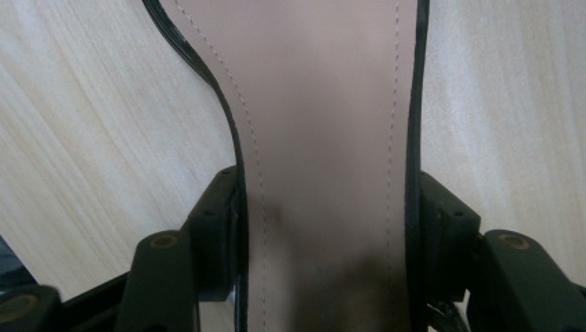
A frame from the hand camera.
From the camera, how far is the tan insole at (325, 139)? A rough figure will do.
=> 8 centimeters
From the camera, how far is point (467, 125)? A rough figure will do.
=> 11 centimeters
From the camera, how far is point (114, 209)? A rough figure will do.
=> 13 centimeters
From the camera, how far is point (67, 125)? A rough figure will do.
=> 11 centimeters
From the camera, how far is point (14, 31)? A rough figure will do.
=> 10 centimeters
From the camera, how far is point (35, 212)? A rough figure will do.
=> 13 centimeters
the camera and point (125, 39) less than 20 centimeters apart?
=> yes
